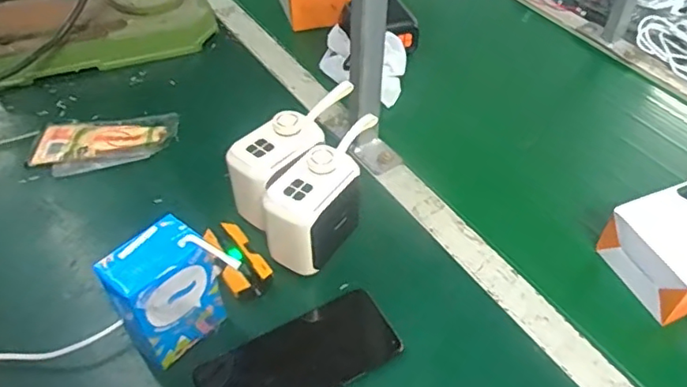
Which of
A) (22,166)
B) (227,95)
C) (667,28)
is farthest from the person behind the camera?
(667,28)

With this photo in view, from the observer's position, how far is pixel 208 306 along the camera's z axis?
473mm

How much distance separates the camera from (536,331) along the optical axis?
1.596 ft

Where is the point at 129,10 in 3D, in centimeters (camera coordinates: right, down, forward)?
(-28.7, -25.0, 80.2)

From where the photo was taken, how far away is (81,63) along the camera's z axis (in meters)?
0.767

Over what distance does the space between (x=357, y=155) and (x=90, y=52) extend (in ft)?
1.265

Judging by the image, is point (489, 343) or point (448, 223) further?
point (448, 223)

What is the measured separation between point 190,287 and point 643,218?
401mm

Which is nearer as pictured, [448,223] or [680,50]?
[448,223]

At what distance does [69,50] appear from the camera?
753 millimetres

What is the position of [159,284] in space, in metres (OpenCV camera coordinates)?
(-0.127, 0.064, 0.416)

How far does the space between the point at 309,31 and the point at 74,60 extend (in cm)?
31.6

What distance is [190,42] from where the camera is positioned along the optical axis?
821mm

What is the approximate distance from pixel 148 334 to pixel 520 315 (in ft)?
1.019

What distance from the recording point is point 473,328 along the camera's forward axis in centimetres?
49.7

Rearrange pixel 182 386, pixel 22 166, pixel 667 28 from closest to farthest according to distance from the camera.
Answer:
pixel 182 386
pixel 22 166
pixel 667 28

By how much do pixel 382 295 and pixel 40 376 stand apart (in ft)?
0.926

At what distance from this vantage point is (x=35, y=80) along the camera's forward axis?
74.7 cm

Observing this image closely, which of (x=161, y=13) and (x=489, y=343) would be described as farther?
(x=161, y=13)

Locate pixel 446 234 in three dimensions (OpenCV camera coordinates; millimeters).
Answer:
(106, 41, 563)

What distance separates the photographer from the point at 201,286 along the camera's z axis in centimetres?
45.9

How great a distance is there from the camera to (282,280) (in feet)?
1.741

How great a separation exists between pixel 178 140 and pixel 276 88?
0.145 m
